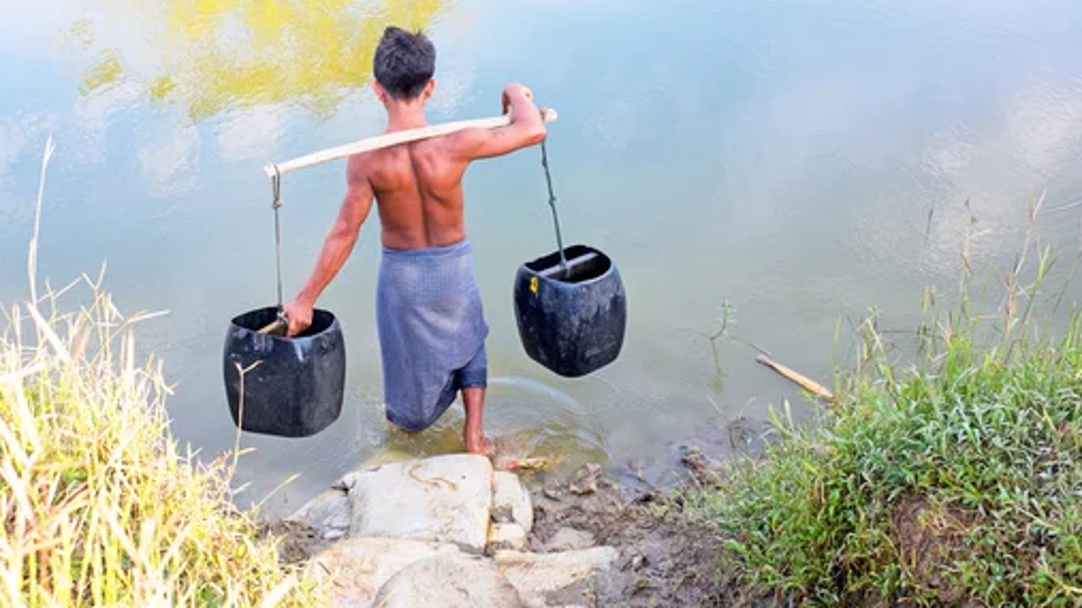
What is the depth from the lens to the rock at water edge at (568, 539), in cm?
333.7
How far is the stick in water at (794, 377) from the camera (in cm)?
415.2
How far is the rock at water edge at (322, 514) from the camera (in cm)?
367.2
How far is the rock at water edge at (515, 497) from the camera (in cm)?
350.1
